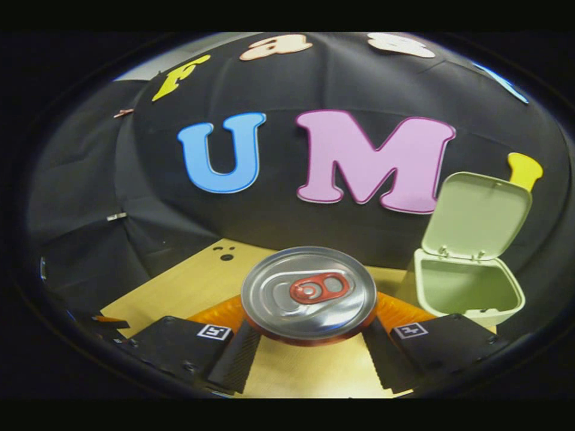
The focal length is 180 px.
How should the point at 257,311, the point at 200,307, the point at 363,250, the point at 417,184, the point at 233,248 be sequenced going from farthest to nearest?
the point at 233,248 > the point at 363,250 > the point at 200,307 > the point at 417,184 > the point at 257,311

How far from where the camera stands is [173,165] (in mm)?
532

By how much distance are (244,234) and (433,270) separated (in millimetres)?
654

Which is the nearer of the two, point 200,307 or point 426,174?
point 426,174

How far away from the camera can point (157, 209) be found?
25.77 inches

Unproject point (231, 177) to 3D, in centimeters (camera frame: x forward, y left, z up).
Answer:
(54.9, 18.1, 14.0)

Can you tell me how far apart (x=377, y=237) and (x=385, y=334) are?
1.543 ft

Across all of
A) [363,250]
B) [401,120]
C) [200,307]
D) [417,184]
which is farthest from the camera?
[363,250]

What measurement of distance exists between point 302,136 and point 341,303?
0.418 meters

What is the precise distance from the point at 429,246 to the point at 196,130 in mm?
711

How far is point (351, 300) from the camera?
0.295 feet

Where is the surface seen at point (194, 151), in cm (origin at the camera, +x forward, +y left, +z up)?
(50.7, 32.1, 24.9)

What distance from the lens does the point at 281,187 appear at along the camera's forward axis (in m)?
0.515

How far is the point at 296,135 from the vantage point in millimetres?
406

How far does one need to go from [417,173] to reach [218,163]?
56.5 cm

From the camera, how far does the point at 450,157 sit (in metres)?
0.261

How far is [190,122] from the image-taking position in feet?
1.411

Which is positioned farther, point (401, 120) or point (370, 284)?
point (401, 120)

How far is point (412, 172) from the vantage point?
33.6 centimetres

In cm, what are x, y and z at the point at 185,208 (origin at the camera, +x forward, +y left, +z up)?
(69.0, 44.4, 4.7)

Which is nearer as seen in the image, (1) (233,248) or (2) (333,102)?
(2) (333,102)

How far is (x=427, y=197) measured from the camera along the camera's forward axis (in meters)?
0.347

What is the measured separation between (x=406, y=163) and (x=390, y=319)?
0.393 m
